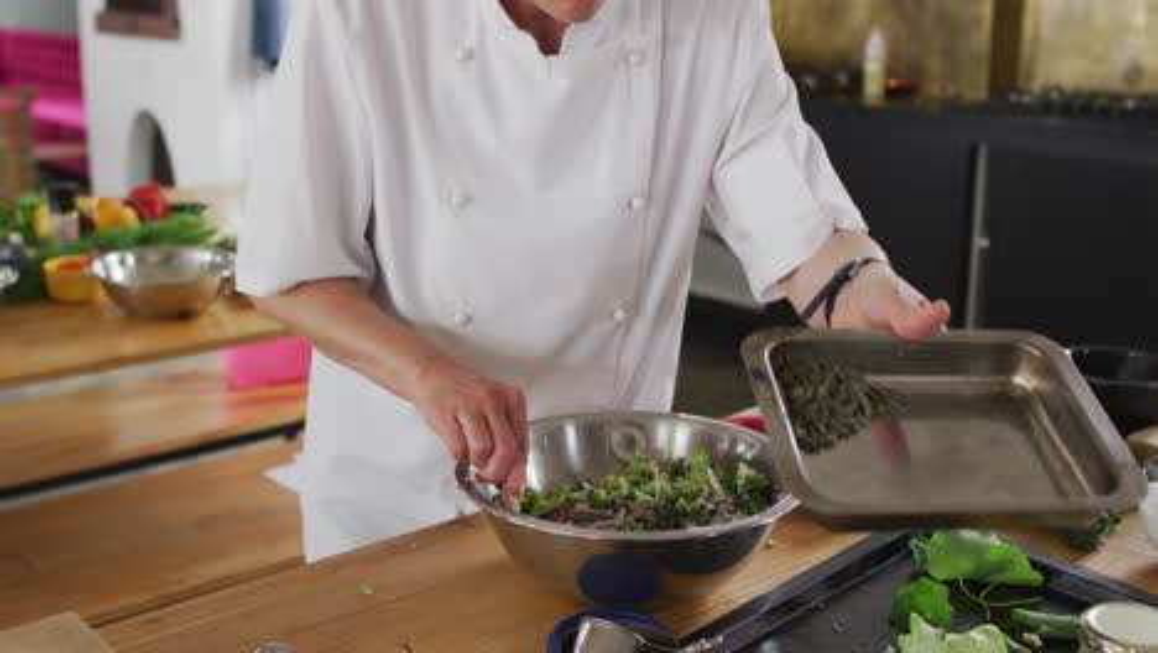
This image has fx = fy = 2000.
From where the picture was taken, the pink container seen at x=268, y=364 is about 3.39 m away.
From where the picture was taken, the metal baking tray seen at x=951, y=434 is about 1.59 m away.
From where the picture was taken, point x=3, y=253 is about 2.97 m away.
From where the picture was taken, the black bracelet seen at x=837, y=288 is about 1.82 m away.
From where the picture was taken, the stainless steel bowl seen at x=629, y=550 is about 1.57 m away.
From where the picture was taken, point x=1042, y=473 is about 1.52 m away.
